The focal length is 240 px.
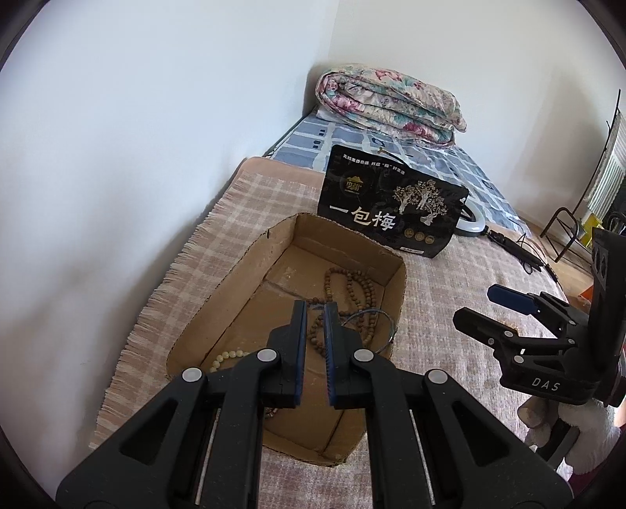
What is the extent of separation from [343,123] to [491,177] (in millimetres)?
1319

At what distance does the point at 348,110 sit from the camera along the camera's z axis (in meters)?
0.953

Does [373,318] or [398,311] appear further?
[373,318]

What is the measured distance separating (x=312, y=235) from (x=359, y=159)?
13.3 cm

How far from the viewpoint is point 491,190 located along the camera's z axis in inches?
34.09

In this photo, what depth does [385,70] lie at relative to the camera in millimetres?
848

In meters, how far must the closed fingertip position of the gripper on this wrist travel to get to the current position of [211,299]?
0.127

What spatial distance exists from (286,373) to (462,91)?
1.772 meters

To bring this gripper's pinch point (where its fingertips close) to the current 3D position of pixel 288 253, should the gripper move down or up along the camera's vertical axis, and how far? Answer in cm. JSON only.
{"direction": "up", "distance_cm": 2.6}

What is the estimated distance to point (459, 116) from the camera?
84.7cm

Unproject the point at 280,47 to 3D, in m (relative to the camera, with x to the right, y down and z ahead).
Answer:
(-0.087, -0.523, 0.469)

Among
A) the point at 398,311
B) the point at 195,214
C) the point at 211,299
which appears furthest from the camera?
the point at 195,214

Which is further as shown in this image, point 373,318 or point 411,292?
point 411,292

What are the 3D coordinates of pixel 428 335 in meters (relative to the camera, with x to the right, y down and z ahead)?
(0.159, 0.122, 0.291)

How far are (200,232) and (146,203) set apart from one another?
11.2 cm

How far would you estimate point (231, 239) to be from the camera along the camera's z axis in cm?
35.5

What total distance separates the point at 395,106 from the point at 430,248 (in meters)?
0.852

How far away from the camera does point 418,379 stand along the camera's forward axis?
63mm

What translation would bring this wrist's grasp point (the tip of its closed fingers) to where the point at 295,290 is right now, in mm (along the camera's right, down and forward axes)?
(-22, 20, 170)

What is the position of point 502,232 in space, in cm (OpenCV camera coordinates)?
(55.4, -4.1, 54.7)

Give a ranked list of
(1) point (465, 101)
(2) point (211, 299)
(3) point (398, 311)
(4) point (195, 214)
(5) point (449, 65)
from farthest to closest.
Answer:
1. (1) point (465, 101)
2. (5) point (449, 65)
3. (4) point (195, 214)
4. (3) point (398, 311)
5. (2) point (211, 299)

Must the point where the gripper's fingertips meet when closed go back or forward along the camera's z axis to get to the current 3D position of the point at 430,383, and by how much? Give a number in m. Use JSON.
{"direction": "back", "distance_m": 0.073}

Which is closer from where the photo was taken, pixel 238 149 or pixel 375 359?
pixel 375 359

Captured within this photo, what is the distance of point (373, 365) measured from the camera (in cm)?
6.8

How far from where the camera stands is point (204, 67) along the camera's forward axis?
0.800ft

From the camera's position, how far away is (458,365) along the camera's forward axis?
0.846 feet

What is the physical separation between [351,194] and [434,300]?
8.34 inches
